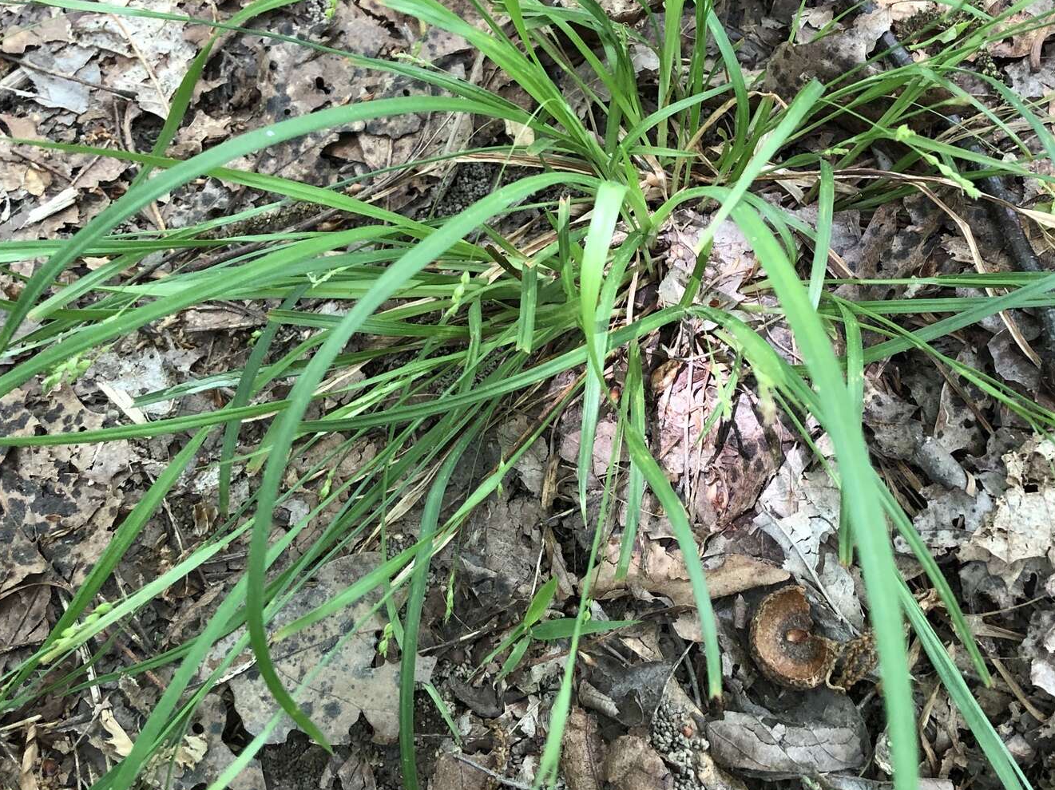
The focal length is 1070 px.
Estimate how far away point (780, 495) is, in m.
0.22
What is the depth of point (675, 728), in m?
0.21
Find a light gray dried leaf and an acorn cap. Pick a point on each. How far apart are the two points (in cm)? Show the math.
Light gray dried leaf: at (335, 674), depth ≈ 22.4 cm
Acorn cap: at (791, 641), depth ≈ 21.2 cm
Difference in the image plane ≈ 9.4 cm
Depth difference = 22.4 - 21.2 = 1.2 cm
Total distance = √(difference in the image plane² + depth difference²) = √(9.4² + 1.2²) = 9.5 cm
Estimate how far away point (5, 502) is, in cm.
24.3
